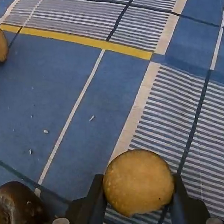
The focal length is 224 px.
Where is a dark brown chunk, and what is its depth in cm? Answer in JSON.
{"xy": [15, 211], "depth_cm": 10.0}
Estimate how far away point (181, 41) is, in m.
0.15
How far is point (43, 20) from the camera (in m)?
0.18
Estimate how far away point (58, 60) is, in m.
0.16
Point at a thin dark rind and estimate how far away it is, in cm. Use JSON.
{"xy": [138, 182], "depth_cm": 10.1}
